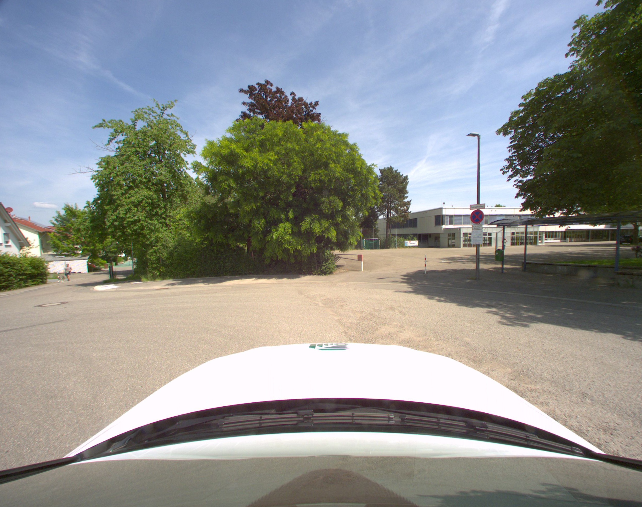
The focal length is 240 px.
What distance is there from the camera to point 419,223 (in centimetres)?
5593

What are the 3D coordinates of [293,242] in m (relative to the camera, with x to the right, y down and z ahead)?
(-1.74, -0.51, 13.26)

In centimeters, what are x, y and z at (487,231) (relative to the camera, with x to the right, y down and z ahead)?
(2969, -367, 4414)

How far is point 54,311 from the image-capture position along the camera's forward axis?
742 cm

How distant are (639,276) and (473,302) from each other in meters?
5.20

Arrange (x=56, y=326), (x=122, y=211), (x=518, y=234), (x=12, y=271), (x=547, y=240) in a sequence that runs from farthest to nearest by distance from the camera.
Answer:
(x=547, y=240) > (x=518, y=234) > (x=12, y=271) > (x=122, y=211) > (x=56, y=326)

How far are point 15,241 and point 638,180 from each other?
1857 inches

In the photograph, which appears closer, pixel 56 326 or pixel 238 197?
pixel 56 326

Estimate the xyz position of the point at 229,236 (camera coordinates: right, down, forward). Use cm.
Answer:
(-571, -92, 1433)

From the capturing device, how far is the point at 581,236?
2590 inches

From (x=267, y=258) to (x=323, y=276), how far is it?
3.72 meters

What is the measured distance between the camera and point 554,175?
24.0 feet

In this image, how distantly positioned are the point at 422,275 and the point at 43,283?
105 ft

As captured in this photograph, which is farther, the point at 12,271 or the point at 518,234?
the point at 518,234

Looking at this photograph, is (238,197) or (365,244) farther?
(365,244)

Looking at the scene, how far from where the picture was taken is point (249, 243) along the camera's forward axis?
1628cm

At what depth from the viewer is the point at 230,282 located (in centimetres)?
1295

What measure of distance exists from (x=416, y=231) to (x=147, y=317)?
5766 cm

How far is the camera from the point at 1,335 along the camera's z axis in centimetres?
514

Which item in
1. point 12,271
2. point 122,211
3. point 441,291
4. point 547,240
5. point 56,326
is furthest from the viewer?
point 547,240

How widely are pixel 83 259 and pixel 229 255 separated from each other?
39770mm

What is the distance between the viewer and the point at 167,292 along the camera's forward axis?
10721 mm

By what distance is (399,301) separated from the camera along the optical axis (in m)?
7.17
